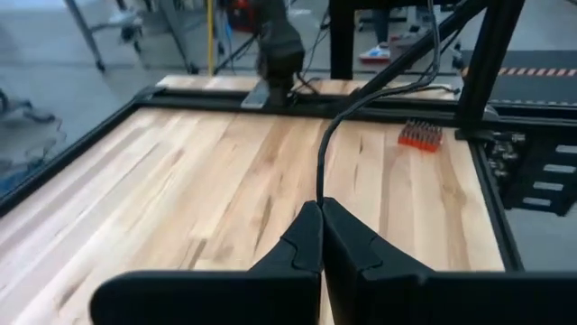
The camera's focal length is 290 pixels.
Relative to the camera, pixel column 52, row 150 sits at a depth of 78.1 inches.
Out of pixel column 466, row 172 and pixel column 528, row 21, closest to the camera is pixel column 466, row 172.
Pixel column 441, row 211 lies at roughly 15.9 inches from the camera.
Looking through the camera, pixel column 464, row 51 is about 107.3 inches away.
Pixel column 471, row 266 and pixel column 343, row 284 differ in depth, and the closer of them is pixel column 343, row 284.
distance from pixel column 471, row 266 to pixel column 466, row 172 is roughly 6.7 inches
